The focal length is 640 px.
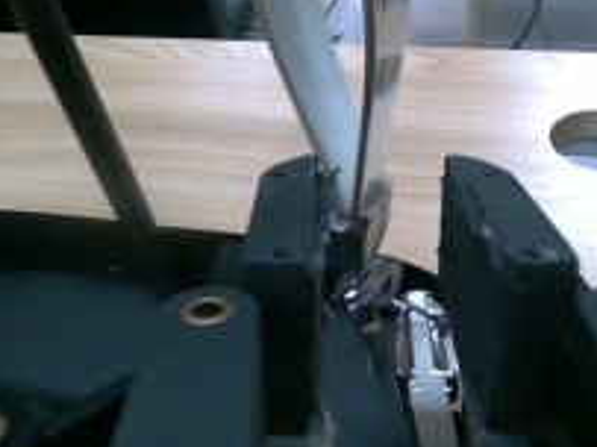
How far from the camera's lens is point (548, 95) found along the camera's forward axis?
334 mm

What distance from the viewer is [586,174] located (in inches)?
11.33

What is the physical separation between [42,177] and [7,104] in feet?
0.303

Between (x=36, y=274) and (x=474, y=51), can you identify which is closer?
(x=36, y=274)

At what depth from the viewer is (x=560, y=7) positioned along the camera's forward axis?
5.417 feet

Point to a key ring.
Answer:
[342,45]

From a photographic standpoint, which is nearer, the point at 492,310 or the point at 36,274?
the point at 492,310

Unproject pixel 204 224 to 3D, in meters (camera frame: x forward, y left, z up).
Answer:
(0.298, 0.043, 0.000)

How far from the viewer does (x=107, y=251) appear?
266 millimetres

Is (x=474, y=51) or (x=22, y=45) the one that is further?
(x=22, y=45)

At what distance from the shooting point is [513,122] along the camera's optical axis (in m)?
0.322

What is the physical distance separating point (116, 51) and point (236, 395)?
411 mm

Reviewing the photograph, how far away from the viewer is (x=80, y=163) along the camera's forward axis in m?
0.344

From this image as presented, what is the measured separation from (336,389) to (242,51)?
0.842 ft

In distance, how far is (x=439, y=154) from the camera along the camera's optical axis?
1.023ft

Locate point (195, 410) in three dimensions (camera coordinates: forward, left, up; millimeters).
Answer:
(56, 9, -16)

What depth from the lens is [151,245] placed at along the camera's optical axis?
24.0cm

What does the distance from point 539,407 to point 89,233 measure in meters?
0.215
